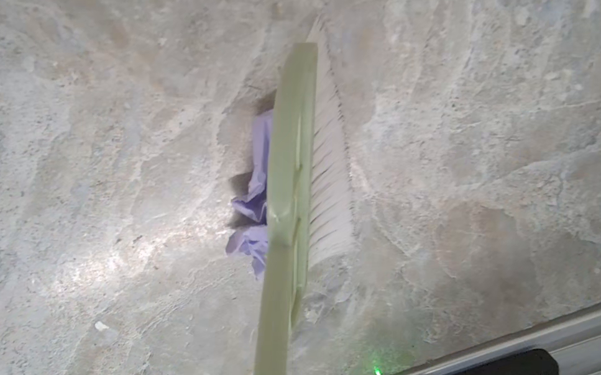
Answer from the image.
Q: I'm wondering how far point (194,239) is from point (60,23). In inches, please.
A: 4.2 inches.
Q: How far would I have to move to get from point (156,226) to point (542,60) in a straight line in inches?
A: 7.6 inches.
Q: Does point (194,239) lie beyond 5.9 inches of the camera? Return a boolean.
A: True
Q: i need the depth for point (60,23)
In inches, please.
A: 6.4 inches.
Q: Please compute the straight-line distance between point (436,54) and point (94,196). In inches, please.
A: 6.6 inches.
